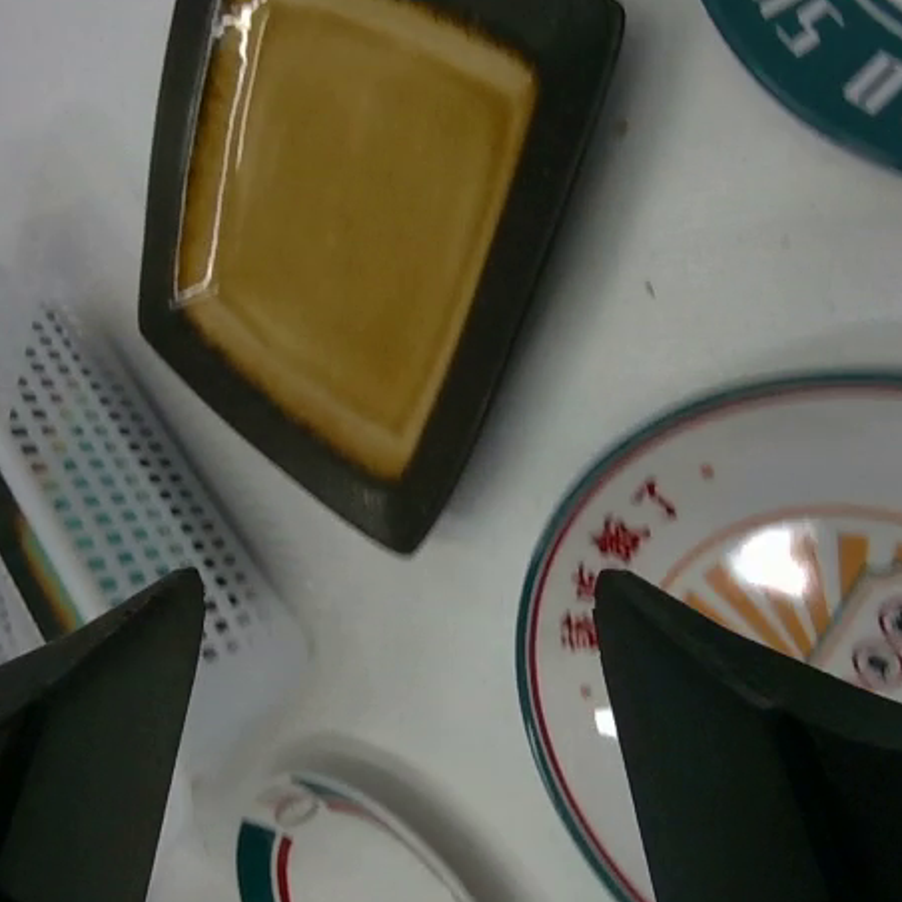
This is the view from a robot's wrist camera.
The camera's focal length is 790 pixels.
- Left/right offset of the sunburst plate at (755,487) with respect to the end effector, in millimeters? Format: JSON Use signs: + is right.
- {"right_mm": 102}
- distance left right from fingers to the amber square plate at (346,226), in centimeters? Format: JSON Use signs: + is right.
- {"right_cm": -1.9}
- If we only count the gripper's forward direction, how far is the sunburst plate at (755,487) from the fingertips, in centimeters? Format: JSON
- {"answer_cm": 6.2}
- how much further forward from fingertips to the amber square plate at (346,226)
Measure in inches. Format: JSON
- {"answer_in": 7.5}
